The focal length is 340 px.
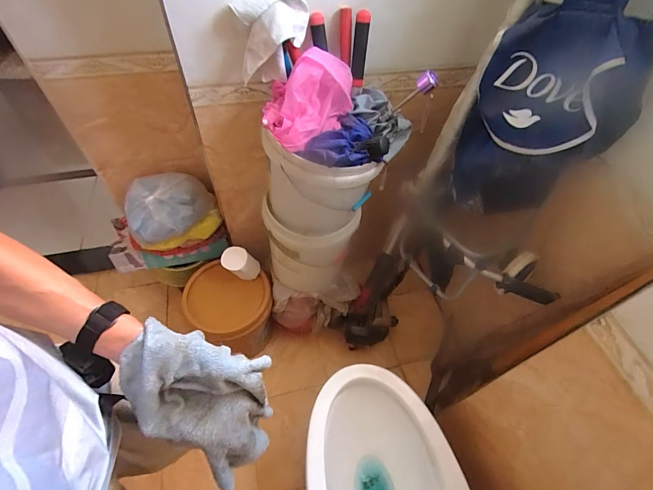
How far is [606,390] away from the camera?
0.512 meters

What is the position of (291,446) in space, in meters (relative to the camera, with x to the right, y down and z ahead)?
(-0.124, 0.717, 1.190)

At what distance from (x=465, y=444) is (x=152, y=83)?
53.02 inches

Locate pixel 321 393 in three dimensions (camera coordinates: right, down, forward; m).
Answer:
(-0.014, 0.410, 0.921)

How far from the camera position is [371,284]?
4.110ft

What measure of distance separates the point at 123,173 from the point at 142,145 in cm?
13.3

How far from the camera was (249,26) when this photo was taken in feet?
2.209

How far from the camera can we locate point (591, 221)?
761 mm

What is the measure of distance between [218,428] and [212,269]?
0.840m

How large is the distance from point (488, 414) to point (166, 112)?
1225 millimetres

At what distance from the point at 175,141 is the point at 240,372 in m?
0.927

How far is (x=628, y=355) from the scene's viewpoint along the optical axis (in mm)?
472

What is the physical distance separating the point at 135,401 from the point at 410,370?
3.817ft

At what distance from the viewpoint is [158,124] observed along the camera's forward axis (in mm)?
1050

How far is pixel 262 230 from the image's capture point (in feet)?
3.914

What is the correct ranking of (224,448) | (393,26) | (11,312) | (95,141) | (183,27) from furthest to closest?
(95,141) → (393,26) → (183,27) → (224,448) → (11,312)

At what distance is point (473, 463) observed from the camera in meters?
0.929

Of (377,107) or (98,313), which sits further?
(377,107)

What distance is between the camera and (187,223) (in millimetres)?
1074

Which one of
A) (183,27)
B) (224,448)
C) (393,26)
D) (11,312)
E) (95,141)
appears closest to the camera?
(11,312)

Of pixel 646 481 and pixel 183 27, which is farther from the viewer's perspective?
pixel 183 27

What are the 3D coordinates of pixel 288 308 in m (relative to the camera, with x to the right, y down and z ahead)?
(-0.134, 0.224, 1.177)
